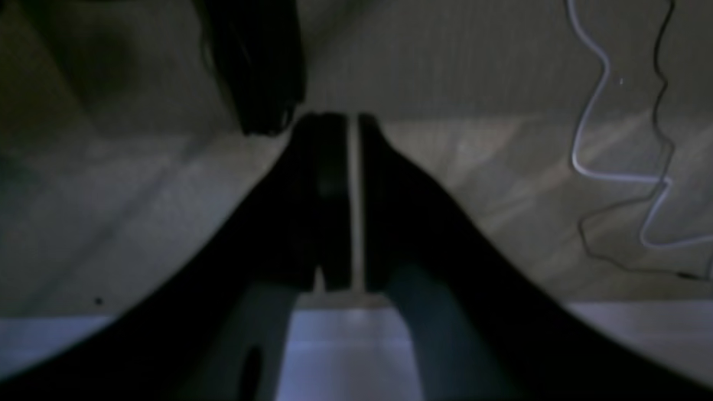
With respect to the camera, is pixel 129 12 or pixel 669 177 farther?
pixel 669 177

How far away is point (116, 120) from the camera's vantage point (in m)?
0.689

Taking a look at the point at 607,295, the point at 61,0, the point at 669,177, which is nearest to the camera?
the point at 61,0

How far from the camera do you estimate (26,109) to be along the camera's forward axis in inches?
26.20

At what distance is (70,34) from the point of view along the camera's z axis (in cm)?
58.1

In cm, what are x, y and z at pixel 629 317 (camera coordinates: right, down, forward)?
(74.0, 31.7, 116.3)

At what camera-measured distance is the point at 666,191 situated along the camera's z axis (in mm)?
867

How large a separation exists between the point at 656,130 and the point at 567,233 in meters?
0.300

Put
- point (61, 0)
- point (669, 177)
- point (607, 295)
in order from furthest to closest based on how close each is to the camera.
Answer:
point (607, 295) → point (669, 177) → point (61, 0)

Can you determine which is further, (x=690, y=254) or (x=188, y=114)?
(x=690, y=254)

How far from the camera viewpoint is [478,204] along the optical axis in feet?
2.903

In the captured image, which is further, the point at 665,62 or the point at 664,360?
the point at 664,360

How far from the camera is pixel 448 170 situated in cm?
80.9

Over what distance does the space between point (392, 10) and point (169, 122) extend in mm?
409

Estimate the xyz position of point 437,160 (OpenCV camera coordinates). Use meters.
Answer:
(0.153, -0.076, 0.787)

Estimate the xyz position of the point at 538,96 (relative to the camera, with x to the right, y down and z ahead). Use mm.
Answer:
(302, -174, 691)

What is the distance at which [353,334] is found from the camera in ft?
3.612

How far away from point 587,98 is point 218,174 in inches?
26.14

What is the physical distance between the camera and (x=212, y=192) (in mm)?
816

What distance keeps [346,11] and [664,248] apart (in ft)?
3.097

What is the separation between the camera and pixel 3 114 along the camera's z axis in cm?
67.1

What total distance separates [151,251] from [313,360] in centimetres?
47.1

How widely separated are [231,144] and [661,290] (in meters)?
1.171
